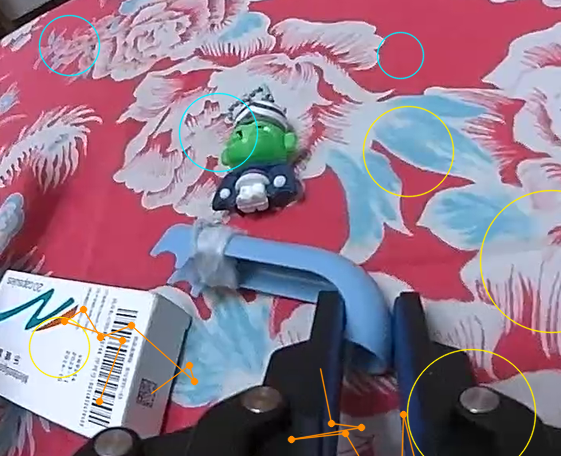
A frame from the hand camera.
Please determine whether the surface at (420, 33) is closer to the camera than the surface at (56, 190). yes
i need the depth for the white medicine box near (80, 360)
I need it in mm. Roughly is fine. 143
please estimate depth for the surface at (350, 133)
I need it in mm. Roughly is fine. 175
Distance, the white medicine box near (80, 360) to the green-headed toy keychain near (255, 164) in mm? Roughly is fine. 88
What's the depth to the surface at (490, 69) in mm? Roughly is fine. 166
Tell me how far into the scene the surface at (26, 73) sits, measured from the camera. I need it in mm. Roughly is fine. 345
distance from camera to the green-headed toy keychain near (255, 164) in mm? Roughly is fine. 167
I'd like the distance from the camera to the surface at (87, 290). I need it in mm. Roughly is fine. 157
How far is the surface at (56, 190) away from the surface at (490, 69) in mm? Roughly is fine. 210
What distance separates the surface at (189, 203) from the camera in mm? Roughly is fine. 187
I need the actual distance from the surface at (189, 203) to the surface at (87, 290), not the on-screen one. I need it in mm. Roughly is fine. 53
